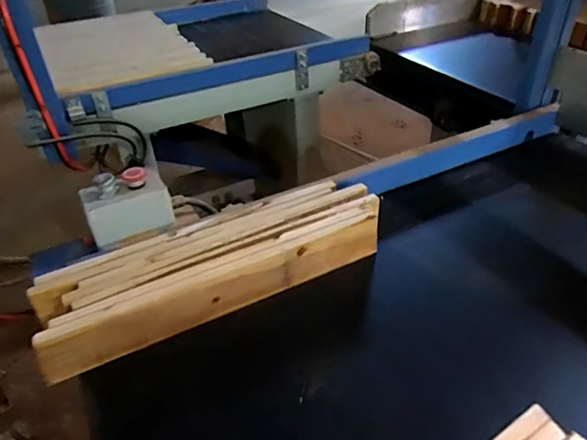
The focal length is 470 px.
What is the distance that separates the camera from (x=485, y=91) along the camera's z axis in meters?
1.79

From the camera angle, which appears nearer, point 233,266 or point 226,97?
point 233,266

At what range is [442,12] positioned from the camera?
1.98m

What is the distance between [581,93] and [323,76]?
0.79 m

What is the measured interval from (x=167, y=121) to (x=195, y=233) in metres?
0.83

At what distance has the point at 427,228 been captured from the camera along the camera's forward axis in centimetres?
85.6

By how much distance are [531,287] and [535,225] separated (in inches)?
5.50

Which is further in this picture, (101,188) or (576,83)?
(576,83)

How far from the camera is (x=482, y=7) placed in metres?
1.90

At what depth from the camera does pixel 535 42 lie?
3.418 feet

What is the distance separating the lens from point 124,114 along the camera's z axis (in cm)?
137.1

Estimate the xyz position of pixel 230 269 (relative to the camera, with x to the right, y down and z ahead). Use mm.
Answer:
(-91, 72, 674)

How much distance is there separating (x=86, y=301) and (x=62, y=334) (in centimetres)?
5.7

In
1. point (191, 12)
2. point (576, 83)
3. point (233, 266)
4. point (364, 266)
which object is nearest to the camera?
point (233, 266)

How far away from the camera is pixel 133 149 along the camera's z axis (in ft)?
4.74

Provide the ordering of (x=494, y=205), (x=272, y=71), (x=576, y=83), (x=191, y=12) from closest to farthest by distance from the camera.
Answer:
(x=494, y=205) → (x=576, y=83) → (x=272, y=71) → (x=191, y=12)

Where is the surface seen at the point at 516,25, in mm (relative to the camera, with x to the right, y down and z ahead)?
(870, -758, 1824)

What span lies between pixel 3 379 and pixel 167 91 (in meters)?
1.24

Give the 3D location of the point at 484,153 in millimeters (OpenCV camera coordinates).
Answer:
(410, -143, 1006)

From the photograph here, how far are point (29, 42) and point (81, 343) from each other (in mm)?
841

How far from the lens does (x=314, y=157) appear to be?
1.80 metres

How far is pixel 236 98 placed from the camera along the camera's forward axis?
1.56m

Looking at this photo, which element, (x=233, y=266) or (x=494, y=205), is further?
(x=494, y=205)
